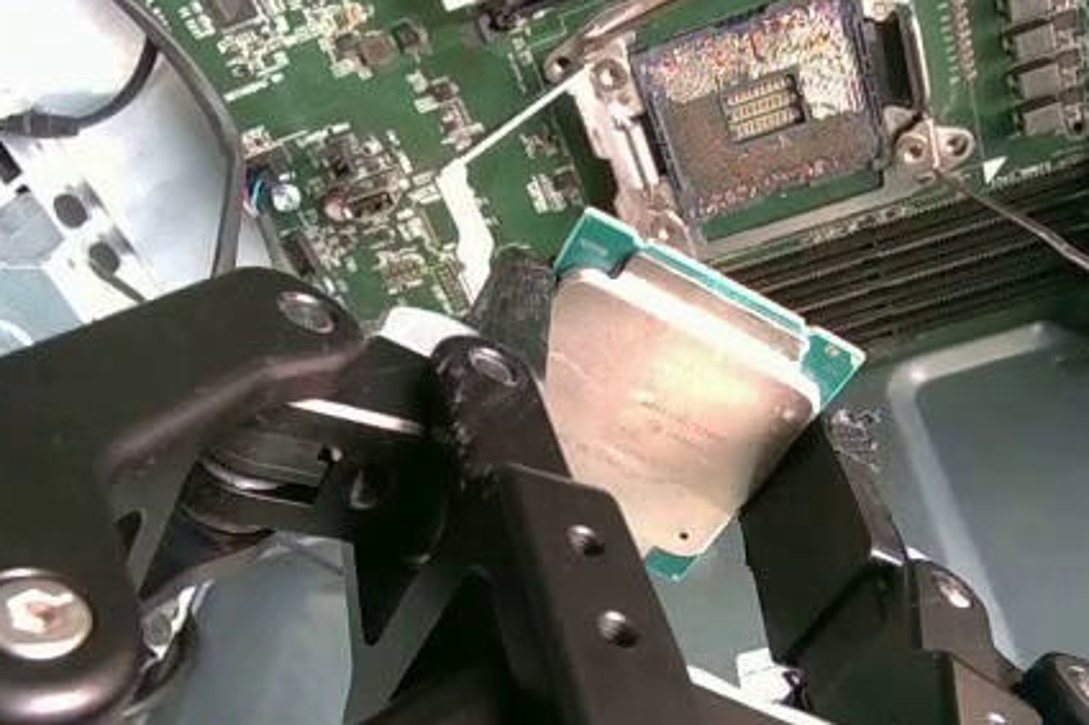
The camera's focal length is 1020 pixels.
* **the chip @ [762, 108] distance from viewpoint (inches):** 10.6
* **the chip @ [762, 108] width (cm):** 5.7
